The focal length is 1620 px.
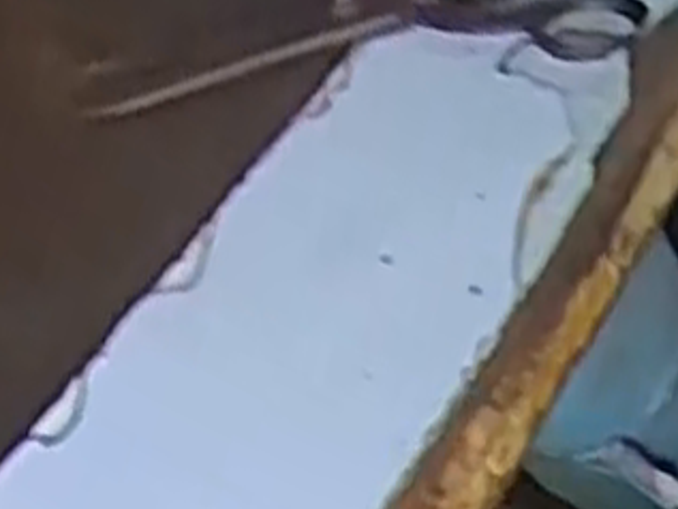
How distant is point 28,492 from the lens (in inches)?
15.94

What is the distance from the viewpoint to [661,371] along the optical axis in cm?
60.2

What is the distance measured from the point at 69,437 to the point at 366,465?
0.078 m

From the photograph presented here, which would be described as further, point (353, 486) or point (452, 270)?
point (452, 270)

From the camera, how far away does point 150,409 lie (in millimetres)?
418

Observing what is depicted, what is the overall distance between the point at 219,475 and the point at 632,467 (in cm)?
25.7

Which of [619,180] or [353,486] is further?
[619,180]

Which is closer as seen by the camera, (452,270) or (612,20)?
(452,270)

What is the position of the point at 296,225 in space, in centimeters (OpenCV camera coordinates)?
(-1.2, -0.8, 46.3)

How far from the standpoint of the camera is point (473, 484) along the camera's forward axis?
1.366ft

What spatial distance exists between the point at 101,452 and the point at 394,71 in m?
0.163

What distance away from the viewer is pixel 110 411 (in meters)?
0.419

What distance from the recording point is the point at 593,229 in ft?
1.521

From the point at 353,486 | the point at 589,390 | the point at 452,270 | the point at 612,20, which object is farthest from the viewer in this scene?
the point at 589,390

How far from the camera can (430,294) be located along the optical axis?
0.438m

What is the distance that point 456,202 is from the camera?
0.462 meters

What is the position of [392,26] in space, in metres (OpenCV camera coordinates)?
(0.017, -0.071, 0.506)

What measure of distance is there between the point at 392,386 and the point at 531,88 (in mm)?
123

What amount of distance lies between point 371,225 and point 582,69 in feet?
0.288

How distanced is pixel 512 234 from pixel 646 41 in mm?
89

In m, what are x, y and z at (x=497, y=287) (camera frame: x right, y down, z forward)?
(0.043, 0.009, 0.436)

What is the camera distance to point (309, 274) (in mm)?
448

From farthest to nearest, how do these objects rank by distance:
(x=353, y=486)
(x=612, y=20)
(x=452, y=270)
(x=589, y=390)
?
(x=589, y=390) → (x=612, y=20) → (x=452, y=270) → (x=353, y=486)
